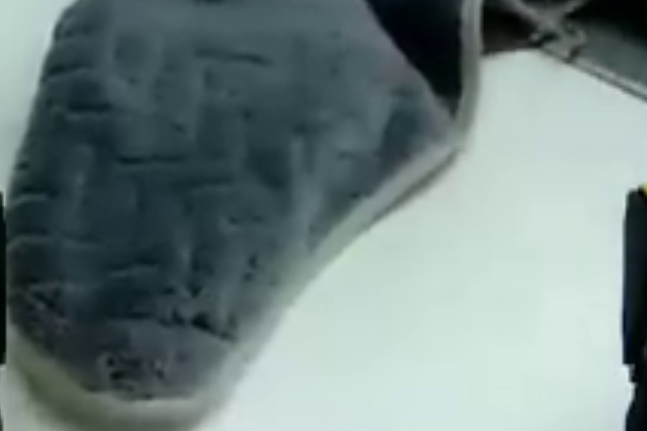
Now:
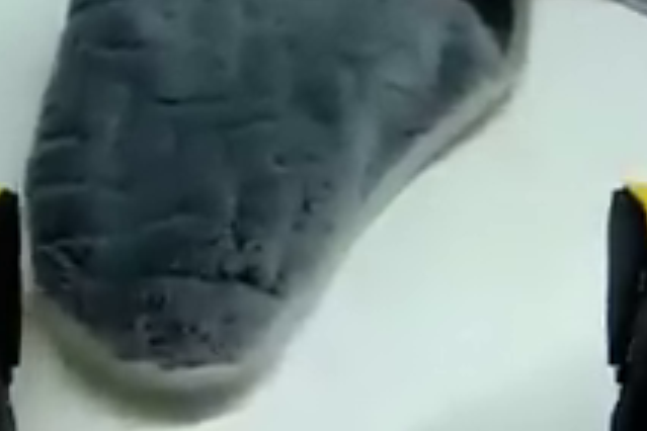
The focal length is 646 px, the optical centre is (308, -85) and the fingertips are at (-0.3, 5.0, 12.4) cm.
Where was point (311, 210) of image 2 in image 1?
[258, 266]
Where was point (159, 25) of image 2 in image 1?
[123, 90]
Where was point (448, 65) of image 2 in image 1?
[394, 130]
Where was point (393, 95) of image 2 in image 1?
[339, 161]
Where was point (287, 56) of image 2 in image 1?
[241, 123]
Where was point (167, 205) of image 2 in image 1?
[128, 256]
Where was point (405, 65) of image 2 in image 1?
[353, 131]
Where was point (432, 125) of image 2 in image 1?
[376, 188]
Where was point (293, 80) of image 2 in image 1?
[246, 146]
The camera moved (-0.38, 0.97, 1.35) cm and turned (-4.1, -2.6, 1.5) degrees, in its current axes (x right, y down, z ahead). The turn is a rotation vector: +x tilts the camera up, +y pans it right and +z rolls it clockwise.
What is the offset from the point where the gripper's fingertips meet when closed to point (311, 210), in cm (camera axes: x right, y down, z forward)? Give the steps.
In image 1: (258, 266)
Lens distortion: too large to triangulate
Depth by eye ≈ 13.1 cm
Right of the camera ≈ 0.1 cm
Down from the camera ≈ 6.5 cm
From the fingertips = (right, down, depth) − fingertips = (0.1, 6.5, 13.1) − (-0.3, 5.0, 12.4) = (0.4, 1.5, 0.7) cm
Is that point where the fingertips would close? maybe
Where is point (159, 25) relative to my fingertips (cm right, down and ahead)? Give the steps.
In image 1: (123, 90)
Lens distortion: too large to triangulate
Depth by eye ≈ 16.5 cm
Right of the camera = (x − centre x) × depth / focal length = (159 − 308) × 16.5 / 646 = -3.8 cm
Down from the camera = (y − centre y) × depth / focal length = (25 − (-85)) × 16.5 / 646 = 2.8 cm
From the fingertips = (right, down, depth) − fingertips = (-3.8, 2.8, 16.5) − (-0.3, 5.0, 12.4) = (-3.5, -2.2, 4.1) cm
Is that point where the fingertips would close? no
